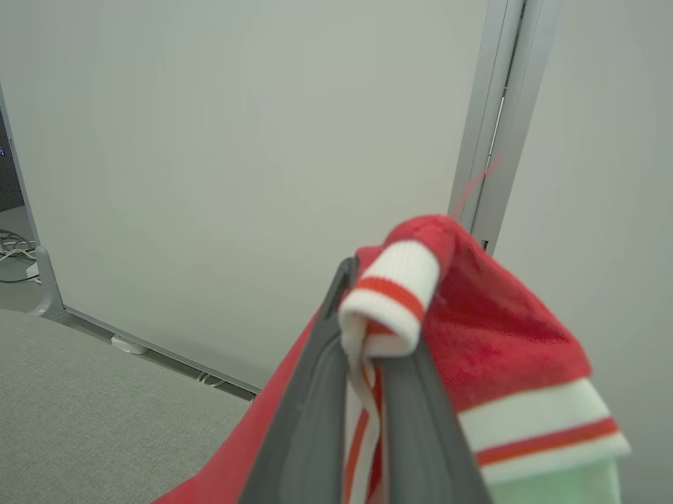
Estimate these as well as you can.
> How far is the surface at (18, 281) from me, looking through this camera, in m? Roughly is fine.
Roughly 1.25 metres.
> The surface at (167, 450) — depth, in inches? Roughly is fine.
Roughly 13 inches.
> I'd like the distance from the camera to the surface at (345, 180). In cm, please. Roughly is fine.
Roughly 48 centimetres.
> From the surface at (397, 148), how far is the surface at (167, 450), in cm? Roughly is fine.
Roughly 41 centimetres.
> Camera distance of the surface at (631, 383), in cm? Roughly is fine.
Roughly 40 centimetres.
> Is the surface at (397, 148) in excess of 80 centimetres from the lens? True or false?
False.
